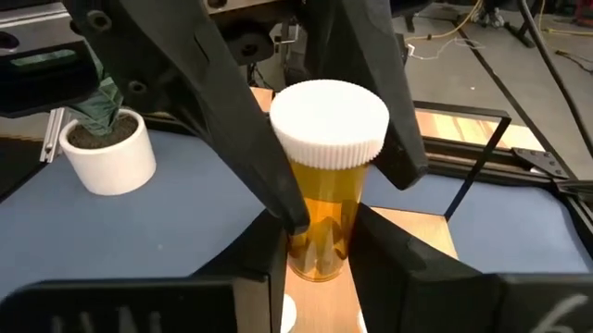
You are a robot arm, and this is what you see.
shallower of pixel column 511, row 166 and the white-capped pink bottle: Not found.
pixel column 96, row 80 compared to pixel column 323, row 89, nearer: Pixel column 323, row 89.
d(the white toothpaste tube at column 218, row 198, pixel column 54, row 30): Not found.
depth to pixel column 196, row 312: 1.3 inches.
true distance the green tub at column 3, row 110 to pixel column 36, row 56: No green tub visible.
